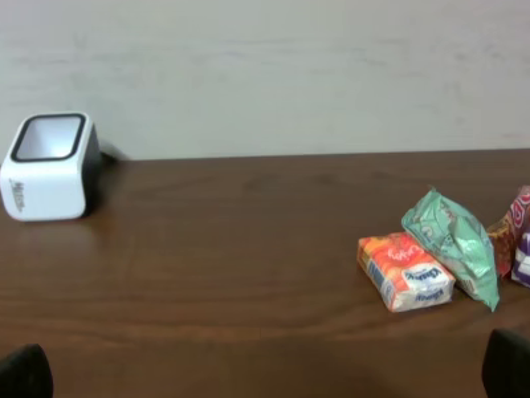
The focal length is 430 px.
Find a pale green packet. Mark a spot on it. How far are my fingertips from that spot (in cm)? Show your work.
Where the fingertips would meet: at (256, 377), depth ≈ 9.5 cm
Pale green packet: at (439, 222), depth ≈ 37.6 cm
Forward = object depth − fingertip depth = 37.6 − 9.5 = 28.1 cm
Right of the fingertips ≈ 16.0 cm
Down from the fingertips ≈ -3.3 cm
Total distance = √(forward² + right² + down²) = √(28.1² + 16.0² + (-3.3)²) = 32.5 cm
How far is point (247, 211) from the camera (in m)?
0.49
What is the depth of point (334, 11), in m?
0.51
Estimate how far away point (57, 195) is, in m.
0.46
